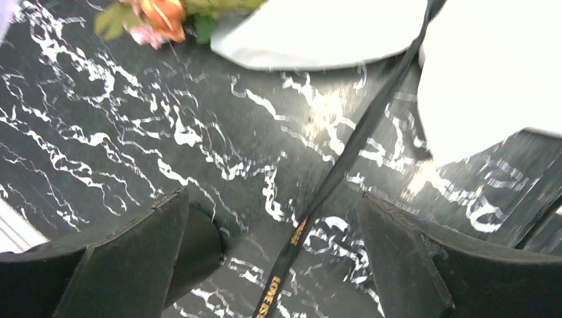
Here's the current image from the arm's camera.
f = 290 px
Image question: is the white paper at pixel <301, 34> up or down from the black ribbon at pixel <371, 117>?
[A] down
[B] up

B

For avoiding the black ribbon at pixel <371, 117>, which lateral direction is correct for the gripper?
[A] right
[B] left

B

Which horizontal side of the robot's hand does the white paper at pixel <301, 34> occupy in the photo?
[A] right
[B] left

A

